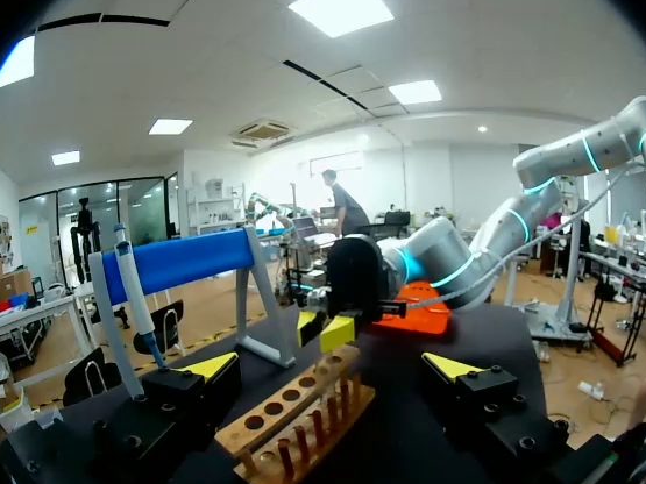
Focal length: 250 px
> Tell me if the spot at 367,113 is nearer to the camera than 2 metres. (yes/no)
no
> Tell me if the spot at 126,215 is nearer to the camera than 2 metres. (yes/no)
no
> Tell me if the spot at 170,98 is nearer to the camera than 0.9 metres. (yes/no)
no
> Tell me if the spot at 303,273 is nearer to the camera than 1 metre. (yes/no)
no
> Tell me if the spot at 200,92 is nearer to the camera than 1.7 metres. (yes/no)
no
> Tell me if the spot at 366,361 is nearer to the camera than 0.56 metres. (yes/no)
yes
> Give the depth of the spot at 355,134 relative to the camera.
Depth: 4.35 metres.
